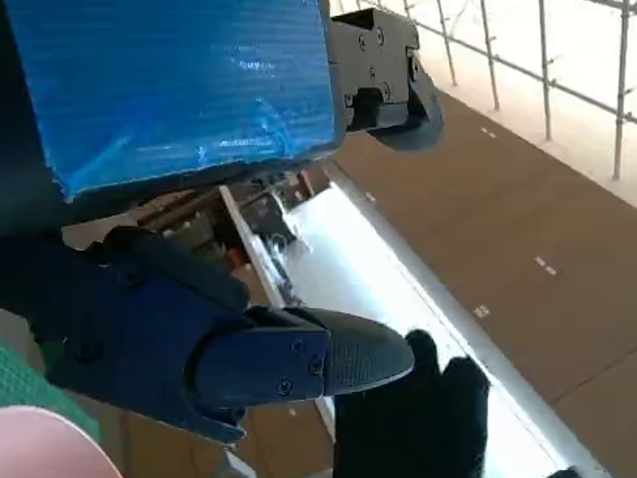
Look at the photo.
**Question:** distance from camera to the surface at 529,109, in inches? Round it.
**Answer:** 135 in.

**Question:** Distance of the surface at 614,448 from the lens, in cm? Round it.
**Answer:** 152 cm.

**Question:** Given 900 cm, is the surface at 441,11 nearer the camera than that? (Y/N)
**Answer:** Y.

